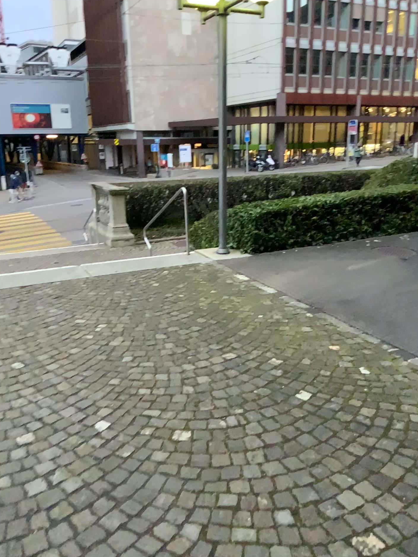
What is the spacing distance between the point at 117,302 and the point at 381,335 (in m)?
2.49

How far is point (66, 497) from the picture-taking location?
6.90ft

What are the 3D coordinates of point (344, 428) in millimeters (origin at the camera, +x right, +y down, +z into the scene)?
(733, 815, 2567)

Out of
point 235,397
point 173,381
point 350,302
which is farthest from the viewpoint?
point 350,302

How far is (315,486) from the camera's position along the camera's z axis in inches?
84.2

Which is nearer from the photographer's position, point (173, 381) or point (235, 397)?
point (235, 397)

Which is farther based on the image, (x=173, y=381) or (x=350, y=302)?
(x=350, y=302)

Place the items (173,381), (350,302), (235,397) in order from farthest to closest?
(350,302) → (173,381) → (235,397)

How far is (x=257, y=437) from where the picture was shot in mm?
2501

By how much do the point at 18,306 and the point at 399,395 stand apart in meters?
3.54

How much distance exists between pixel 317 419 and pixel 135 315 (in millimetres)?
2191

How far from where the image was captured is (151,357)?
350 centimetres

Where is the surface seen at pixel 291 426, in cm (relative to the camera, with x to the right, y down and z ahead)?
(45, 81, 260)

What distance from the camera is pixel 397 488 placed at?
2118 mm

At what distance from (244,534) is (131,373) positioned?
1585 mm

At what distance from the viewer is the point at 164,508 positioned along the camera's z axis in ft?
6.66

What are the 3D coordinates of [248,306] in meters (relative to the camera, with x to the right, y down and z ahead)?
(0.38, 0.27, 4.56)

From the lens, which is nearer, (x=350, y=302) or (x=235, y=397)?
(x=235, y=397)

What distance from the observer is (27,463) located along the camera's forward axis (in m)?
2.33

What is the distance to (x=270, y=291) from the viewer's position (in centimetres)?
499

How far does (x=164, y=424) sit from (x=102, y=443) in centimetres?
35

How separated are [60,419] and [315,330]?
2162 millimetres

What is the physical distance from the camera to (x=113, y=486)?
2167 millimetres
